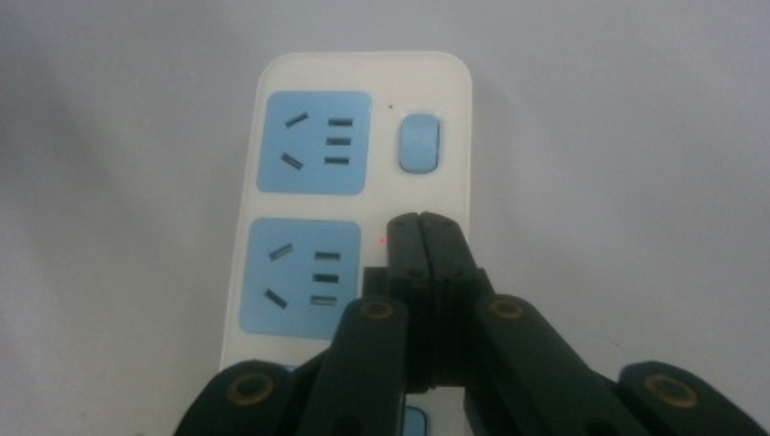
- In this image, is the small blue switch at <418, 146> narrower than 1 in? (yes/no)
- yes
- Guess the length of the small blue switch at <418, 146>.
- 0.7 in
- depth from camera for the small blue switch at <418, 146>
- 4.6 in
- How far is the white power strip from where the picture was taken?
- 4.7 in
